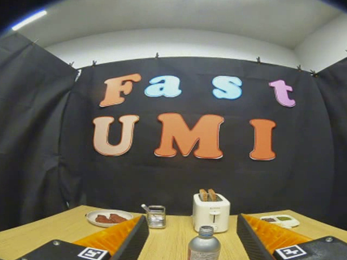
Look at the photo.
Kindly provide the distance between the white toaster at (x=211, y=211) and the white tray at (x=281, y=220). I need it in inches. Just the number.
16.0
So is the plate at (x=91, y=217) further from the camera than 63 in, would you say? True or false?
False
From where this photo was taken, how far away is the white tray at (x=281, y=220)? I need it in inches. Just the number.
24.1
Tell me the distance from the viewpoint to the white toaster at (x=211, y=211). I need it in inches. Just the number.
21.6
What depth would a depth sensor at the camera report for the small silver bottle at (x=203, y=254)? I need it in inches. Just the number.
10.9
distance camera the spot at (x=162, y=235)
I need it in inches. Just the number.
21.6
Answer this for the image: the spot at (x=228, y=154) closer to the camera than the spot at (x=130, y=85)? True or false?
True
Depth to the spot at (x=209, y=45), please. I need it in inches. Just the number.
60.6
